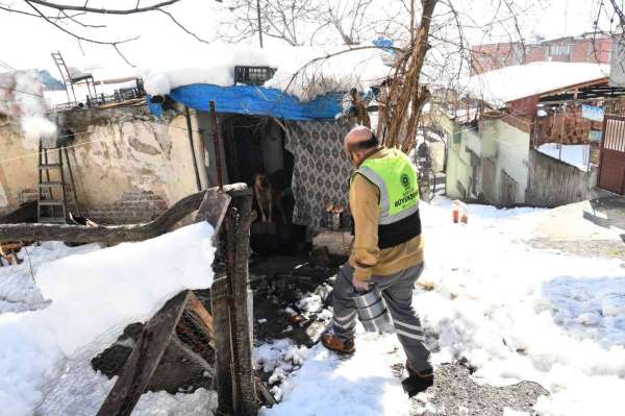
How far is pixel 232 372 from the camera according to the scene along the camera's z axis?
247cm

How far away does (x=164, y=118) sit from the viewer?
7141 millimetres

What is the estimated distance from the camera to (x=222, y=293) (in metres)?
2.36

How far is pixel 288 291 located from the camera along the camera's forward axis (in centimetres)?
544

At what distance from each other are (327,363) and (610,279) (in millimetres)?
3485

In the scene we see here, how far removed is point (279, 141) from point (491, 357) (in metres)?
5.76

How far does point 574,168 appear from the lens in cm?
1282

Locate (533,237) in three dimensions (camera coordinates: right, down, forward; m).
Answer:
(4.70, 0.62, 8.76)

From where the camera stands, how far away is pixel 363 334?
3.96 meters

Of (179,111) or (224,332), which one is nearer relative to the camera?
(224,332)

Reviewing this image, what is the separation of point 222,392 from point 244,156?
5783 mm

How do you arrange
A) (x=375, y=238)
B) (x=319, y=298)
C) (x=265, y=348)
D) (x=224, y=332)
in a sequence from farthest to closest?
(x=319, y=298), (x=265, y=348), (x=375, y=238), (x=224, y=332)

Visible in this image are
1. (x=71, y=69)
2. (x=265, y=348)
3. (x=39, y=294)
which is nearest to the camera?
(x=265, y=348)

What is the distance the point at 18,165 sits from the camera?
8867mm

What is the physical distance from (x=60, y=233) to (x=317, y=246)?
15.7ft

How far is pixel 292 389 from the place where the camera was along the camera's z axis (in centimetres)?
327

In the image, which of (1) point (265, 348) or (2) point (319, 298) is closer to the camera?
(1) point (265, 348)

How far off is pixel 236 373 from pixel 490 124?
19163mm

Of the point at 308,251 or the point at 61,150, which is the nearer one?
the point at 308,251

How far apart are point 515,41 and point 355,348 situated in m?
4.05

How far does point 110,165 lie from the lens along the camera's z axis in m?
8.22

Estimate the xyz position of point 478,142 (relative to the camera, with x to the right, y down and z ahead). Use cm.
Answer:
(807, -319, 2002)

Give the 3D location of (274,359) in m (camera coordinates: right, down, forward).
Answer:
(-0.36, 1.44, 3.94)
